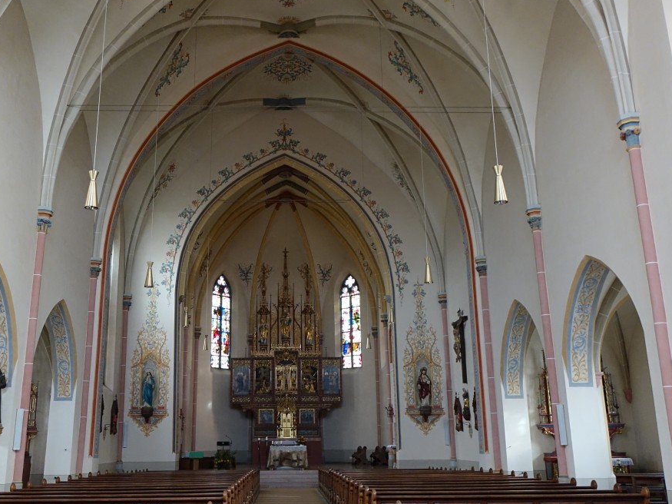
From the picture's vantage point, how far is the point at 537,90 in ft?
55.9

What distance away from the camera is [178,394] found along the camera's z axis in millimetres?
26830

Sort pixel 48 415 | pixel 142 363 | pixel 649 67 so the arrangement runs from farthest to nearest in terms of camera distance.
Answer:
1. pixel 142 363
2. pixel 48 415
3. pixel 649 67

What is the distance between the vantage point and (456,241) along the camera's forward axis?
2626cm

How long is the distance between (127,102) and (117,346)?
9225 millimetres

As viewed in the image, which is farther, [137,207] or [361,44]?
[137,207]

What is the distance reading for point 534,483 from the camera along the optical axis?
12993 millimetres

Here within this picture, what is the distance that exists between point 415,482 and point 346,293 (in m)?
21.6

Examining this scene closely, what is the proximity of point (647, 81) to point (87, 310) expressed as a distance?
583 inches

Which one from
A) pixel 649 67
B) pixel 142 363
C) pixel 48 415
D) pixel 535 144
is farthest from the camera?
pixel 142 363

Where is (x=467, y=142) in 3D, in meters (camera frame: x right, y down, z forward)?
(3.72, -3.11, 21.26)

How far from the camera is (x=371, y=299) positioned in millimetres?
33550

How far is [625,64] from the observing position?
42.1 ft

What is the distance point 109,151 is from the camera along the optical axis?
66.1ft

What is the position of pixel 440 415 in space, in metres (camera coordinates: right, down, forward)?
(3.62, 5.68, 26.01)

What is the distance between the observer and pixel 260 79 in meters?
24.4

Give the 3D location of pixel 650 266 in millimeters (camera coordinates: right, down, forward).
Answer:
(5038, 228, 12156)

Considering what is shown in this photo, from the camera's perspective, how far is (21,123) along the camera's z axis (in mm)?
15340

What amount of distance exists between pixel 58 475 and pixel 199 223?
1127cm

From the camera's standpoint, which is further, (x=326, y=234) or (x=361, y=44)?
(x=326, y=234)

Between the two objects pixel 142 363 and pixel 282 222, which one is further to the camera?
pixel 282 222

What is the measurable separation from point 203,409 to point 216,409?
2.61 ft

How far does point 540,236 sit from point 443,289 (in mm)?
9796
